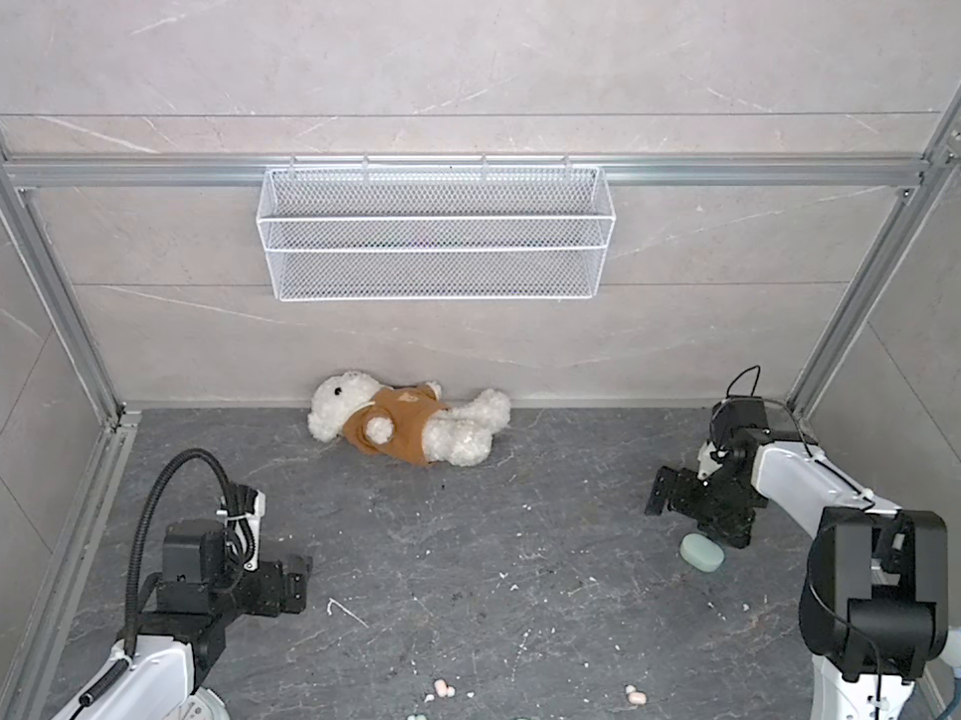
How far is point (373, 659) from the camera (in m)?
0.943
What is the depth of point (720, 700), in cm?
91.2
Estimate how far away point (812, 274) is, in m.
1.081
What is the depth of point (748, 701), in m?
0.906
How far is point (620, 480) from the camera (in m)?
1.139
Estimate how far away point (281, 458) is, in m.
1.163
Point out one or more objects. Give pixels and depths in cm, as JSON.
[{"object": "white wire mesh basket", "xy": [437, 242], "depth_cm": 95.9}, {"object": "white teddy bear brown hoodie", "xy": [412, 420], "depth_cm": 109.2}]
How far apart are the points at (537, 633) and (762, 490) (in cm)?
34.6
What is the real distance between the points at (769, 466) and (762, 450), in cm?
2.2
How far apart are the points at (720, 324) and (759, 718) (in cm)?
60.0
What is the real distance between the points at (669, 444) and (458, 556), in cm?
41.6
